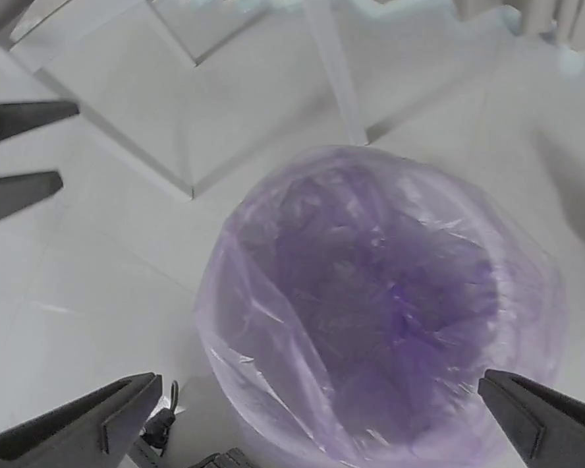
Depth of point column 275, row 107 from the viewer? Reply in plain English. About 0.634 m from the camera.
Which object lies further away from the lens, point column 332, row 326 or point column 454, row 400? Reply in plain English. Point column 332, row 326, by depth.
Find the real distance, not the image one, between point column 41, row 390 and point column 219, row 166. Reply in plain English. About 0.614 m.
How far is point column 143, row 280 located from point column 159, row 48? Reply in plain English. Straight line: 0.671 m.
